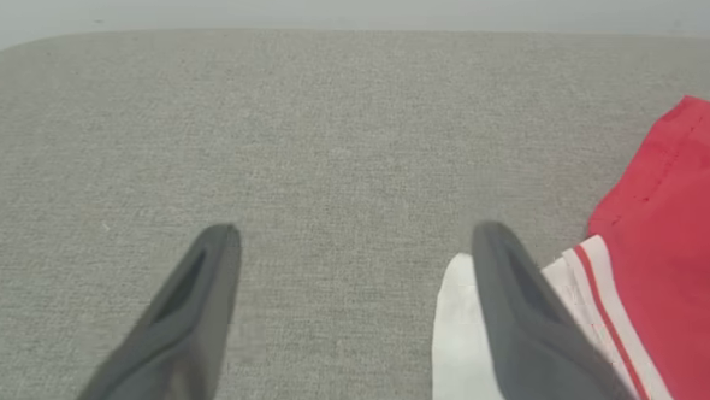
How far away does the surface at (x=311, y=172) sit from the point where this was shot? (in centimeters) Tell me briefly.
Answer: In camera coordinates, the surface at (x=311, y=172) has a depth of 31.3cm.
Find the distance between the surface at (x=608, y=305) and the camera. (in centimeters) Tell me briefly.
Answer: The estimated depth of the surface at (x=608, y=305) from the camera is 23.1cm.
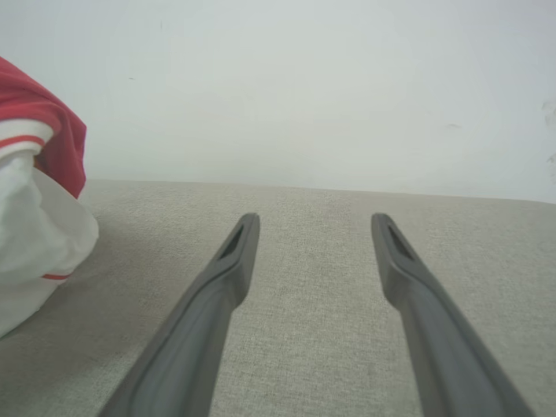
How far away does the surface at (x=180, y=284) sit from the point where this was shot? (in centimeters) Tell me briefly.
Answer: In camera coordinates, the surface at (x=180, y=284) has a depth of 27.5cm.
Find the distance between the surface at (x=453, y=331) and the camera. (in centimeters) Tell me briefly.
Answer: The estimated depth of the surface at (x=453, y=331) from the camera is 5.9cm.
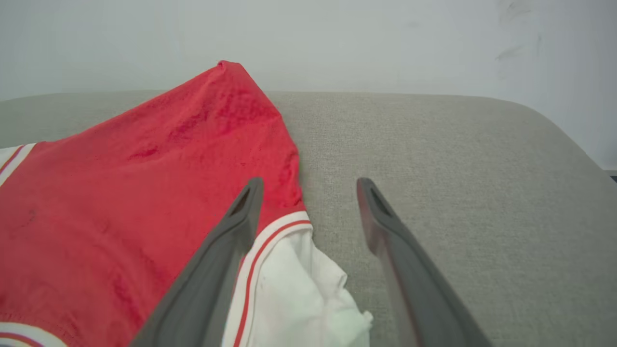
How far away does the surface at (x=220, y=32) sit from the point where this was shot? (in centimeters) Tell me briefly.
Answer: In camera coordinates, the surface at (x=220, y=32) has a depth of 48.9cm.
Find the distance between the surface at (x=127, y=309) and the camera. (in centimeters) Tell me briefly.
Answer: The estimated depth of the surface at (x=127, y=309) from the camera is 15.6cm.
